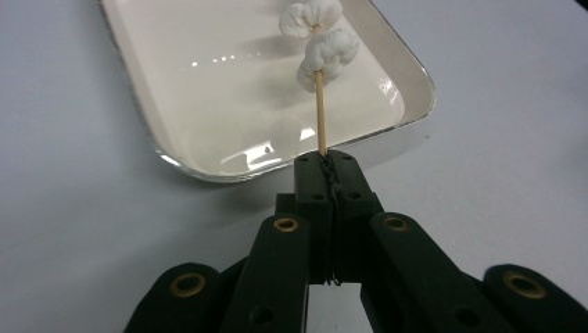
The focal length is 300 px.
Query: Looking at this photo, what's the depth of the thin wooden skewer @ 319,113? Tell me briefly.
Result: Somewhere near 13.1 cm.
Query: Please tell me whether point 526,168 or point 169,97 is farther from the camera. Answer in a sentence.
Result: Point 526,168 is further.
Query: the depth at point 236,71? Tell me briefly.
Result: About 15.7 cm from the camera.
